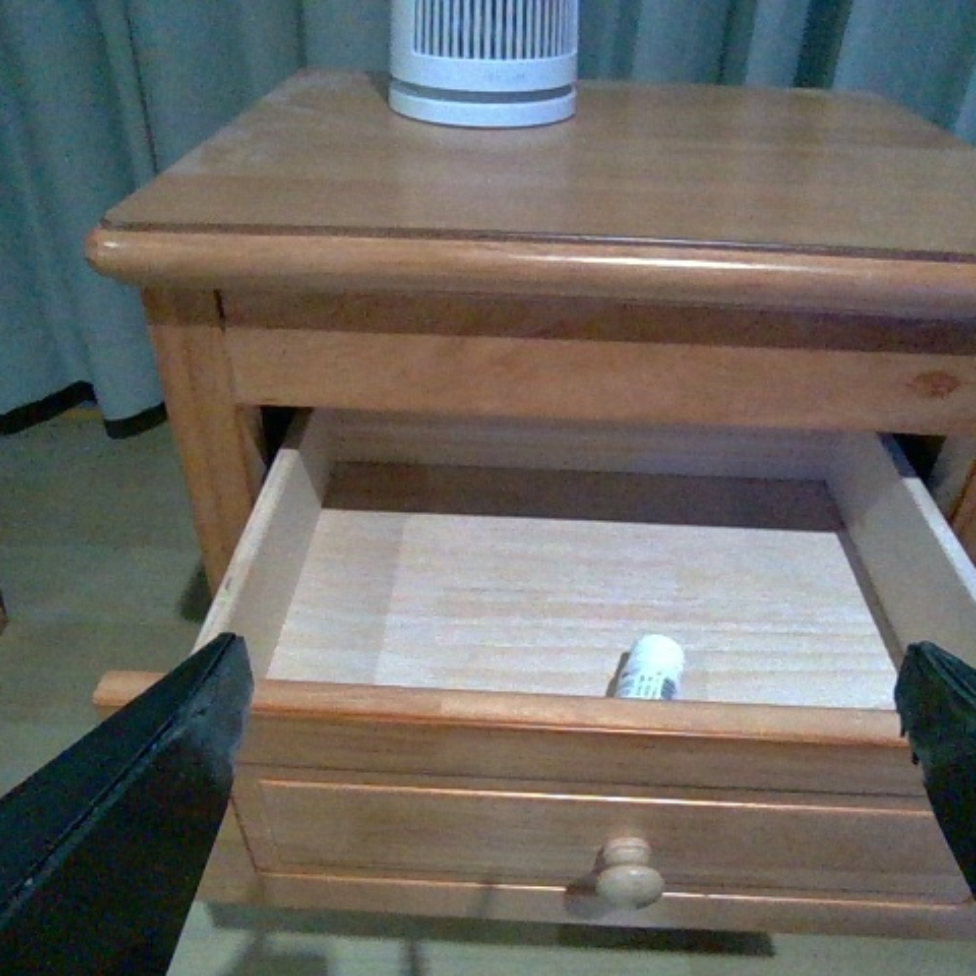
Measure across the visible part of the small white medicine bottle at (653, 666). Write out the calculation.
Actual size ≈ 3.0 cm
Edges: (619, 666), (682, 666)
Size in the image = 682 − 619 = 63 px
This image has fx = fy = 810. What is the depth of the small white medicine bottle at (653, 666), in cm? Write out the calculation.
Depth = focal length × actual size / size in the image = 810 × 3.0 / 63 = 38.6 cm
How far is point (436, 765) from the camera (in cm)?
28.4
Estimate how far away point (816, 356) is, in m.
0.38
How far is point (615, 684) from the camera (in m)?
0.42
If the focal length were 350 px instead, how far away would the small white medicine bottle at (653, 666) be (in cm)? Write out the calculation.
Depth = focal length × actual size / size in the image = 350 × 3.0 / 63 = 16.7 cm
